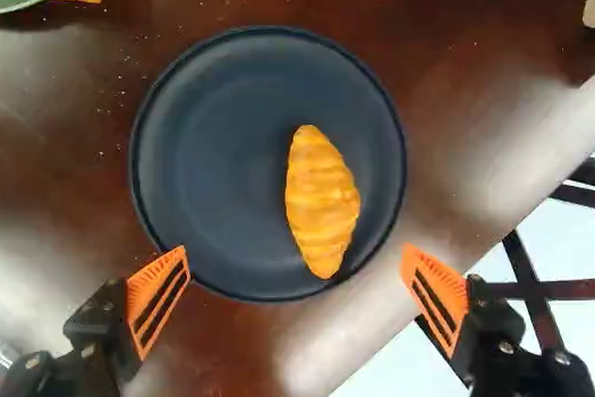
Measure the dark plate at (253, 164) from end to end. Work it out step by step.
True span: about 25.6 cm
Edge pixels: (128, 164), (405, 164)
Span in pixels = 405 - 128 = 277 px
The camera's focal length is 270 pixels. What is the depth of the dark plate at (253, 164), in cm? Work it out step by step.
Distance = focal length * true span / span in pixels = 270 * 25.6 / 277 = 25.0 cm
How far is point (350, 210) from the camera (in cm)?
23.5
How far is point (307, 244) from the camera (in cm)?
24.6
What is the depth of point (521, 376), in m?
0.099
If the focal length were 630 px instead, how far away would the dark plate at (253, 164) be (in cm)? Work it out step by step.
Distance = focal length * true span / span in pixels = 630 * 25.6 / 277 = 58.2 cm
